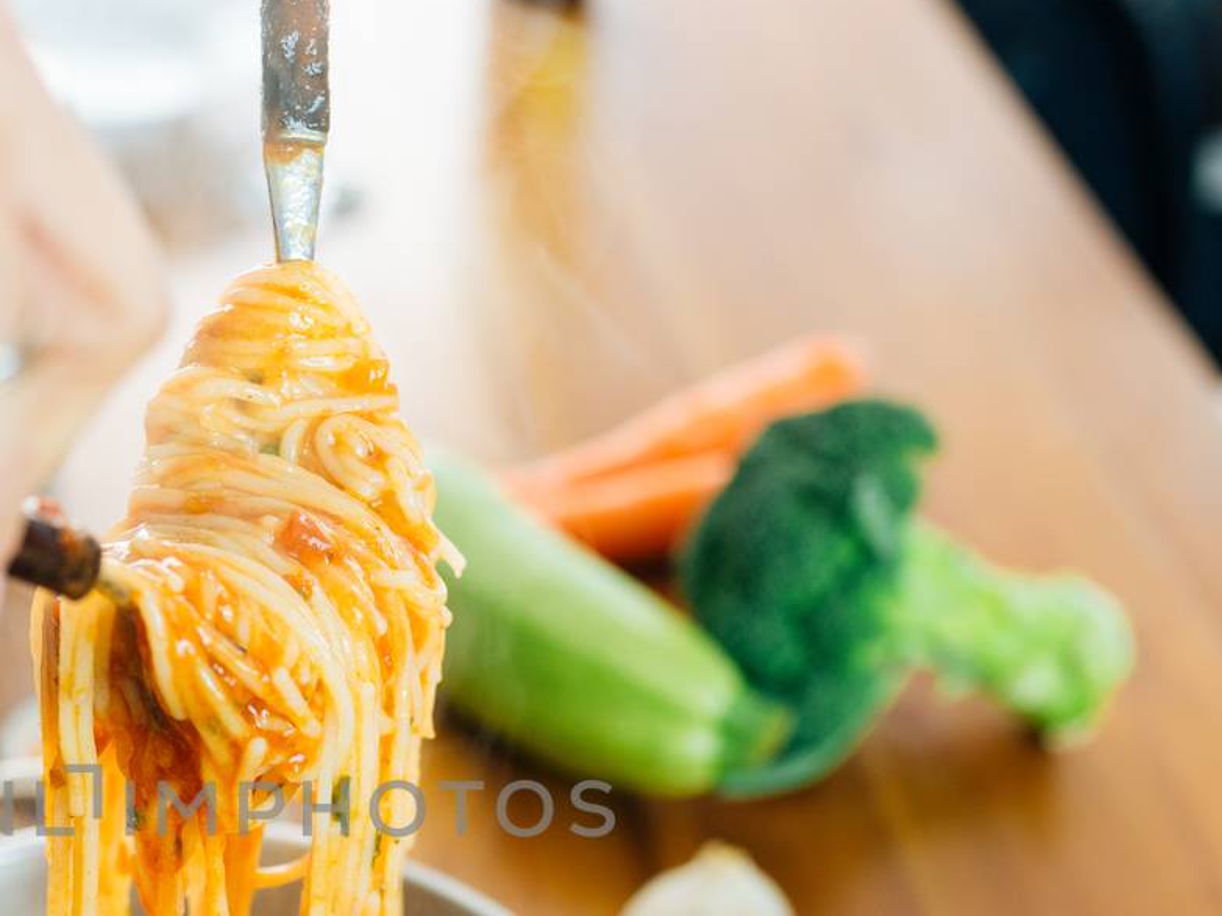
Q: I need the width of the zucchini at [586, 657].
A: 6.3 cm
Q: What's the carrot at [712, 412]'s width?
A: 2.8 cm
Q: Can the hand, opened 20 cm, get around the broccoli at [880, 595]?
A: yep
